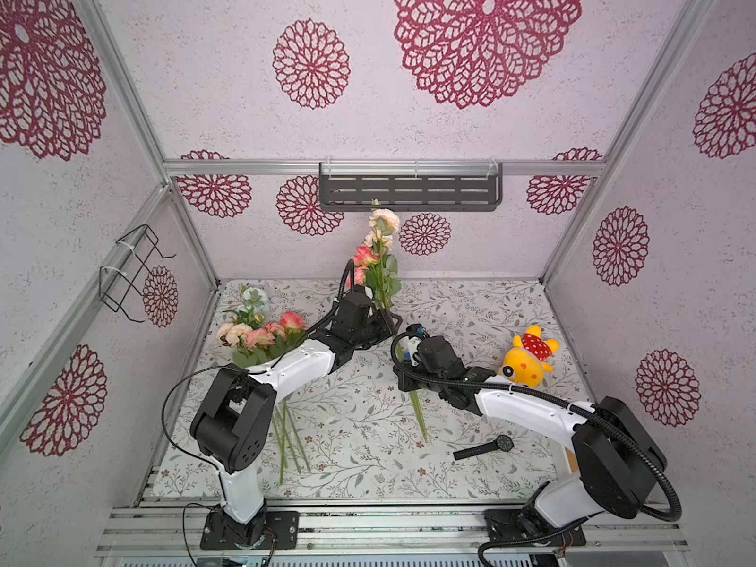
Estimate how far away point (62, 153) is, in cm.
65.0
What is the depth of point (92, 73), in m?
0.723
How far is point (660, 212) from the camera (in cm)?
80.9
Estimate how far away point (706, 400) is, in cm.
70.4
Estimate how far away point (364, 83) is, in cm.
80.9
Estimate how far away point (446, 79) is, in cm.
80.4
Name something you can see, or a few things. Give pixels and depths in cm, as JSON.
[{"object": "black wristwatch", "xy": [504, 442], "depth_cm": 87.3}]
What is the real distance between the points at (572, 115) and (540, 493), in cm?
87.5
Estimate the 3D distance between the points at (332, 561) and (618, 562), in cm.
58.8
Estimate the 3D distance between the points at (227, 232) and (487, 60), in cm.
84.2
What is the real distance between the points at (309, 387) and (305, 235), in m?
0.486
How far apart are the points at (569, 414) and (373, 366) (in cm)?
59.4
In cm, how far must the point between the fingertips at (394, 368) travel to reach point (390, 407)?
12.5
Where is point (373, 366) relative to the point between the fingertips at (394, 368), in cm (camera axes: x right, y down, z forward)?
-4.9, 1.6, 13.9
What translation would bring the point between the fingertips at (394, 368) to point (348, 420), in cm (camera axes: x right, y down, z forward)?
-11.6, 14.2, 3.4
